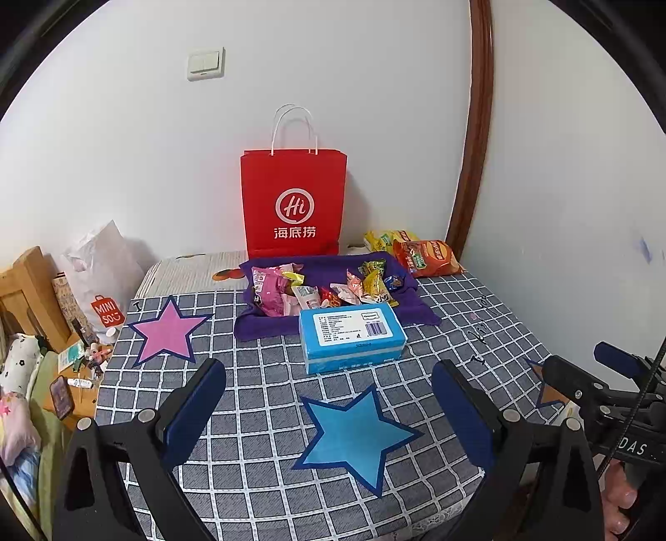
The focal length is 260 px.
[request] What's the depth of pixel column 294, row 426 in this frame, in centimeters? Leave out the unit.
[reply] 29.8
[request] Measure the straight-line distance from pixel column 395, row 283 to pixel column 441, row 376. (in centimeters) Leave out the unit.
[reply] 45.4
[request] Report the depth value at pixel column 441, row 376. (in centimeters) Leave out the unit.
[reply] 10.1
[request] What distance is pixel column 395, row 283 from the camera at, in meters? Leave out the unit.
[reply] 0.542
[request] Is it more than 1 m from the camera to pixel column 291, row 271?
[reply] Nope.
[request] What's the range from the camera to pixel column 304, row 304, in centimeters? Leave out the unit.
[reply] 45.1
